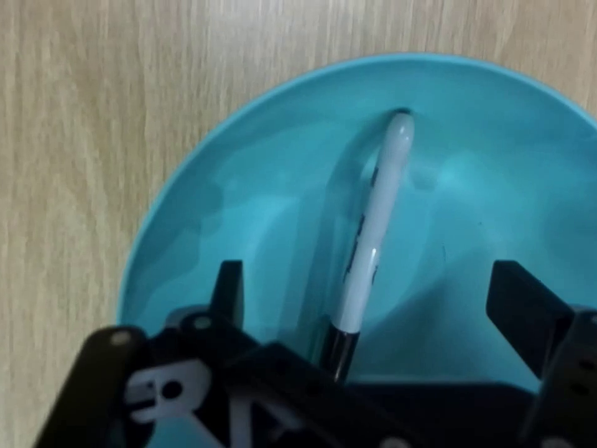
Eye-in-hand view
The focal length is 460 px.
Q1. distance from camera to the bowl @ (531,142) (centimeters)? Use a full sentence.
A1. From where the picture was taken, the bowl @ (531,142) is about 15.7 centimeters away.

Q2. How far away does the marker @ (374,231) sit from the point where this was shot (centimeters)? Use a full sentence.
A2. Relative to the camera, the marker @ (374,231) sits at a depth of 16.6 centimeters.

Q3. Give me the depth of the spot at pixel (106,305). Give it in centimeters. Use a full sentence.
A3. The spot at pixel (106,305) has a depth from the camera of 18.7 centimeters.

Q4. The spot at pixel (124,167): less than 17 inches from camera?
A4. Yep.

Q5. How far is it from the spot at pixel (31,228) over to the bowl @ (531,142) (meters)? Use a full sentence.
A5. The distance from the spot at pixel (31,228) to the bowl @ (531,142) is 0.189 meters.

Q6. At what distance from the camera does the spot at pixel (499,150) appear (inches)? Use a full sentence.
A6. The spot at pixel (499,150) has a depth from the camera of 6.7 inches.

